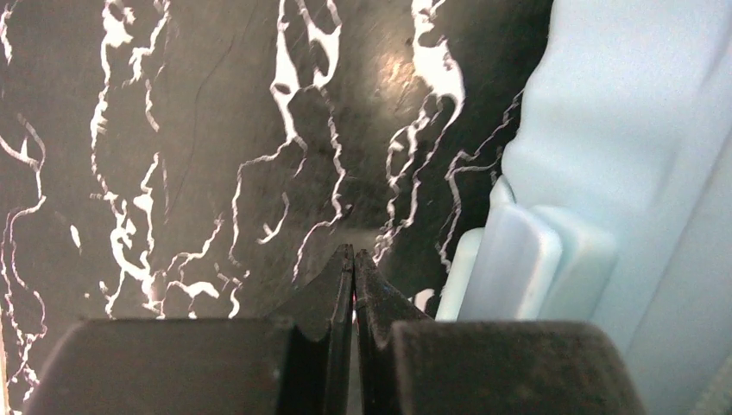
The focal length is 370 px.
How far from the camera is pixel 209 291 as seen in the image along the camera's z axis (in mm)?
187

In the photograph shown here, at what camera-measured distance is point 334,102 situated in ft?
0.506

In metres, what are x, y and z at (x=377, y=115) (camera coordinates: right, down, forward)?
(0.008, -0.040, 0.157)

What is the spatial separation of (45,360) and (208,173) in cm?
14.8

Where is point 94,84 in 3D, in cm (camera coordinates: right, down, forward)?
(-10.7, -5.1, 14.9)

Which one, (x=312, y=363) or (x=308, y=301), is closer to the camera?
(x=312, y=363)

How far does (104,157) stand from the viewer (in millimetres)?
161

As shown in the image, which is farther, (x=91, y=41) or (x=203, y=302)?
(x=203, y=302)

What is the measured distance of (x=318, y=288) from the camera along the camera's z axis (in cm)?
9.9

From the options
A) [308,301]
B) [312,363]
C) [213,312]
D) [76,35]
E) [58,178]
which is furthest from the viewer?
[213,312]

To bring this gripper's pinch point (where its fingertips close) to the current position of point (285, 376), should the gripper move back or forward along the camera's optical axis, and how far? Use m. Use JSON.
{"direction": "back", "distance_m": 0.111}

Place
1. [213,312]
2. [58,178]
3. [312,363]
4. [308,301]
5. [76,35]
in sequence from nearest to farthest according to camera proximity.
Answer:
[312,363] → [308,301] → [76,35] → [58,178] → [213,312]

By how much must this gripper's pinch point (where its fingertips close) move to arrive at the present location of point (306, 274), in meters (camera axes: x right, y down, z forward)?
(-0.023, 0.013, 0.035)

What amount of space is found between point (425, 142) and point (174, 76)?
0.106 m

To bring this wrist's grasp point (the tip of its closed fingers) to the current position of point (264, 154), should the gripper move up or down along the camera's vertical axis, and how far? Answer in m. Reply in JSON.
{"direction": "up", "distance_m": 0.042}

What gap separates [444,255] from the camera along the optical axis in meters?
0.182

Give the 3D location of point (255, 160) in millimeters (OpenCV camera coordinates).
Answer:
(-45, -22, 163)

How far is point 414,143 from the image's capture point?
0.161m

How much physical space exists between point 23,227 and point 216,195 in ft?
0.306

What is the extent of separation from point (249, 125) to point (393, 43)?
6.8 centimetres

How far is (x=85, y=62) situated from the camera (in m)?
0.147

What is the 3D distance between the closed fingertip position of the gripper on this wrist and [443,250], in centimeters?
5.3

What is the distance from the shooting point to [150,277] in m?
0.183

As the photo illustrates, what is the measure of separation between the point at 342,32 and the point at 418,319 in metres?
0.115

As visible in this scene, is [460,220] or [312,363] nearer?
[312,363]

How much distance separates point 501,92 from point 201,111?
0.411 ft

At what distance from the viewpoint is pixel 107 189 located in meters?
0.166
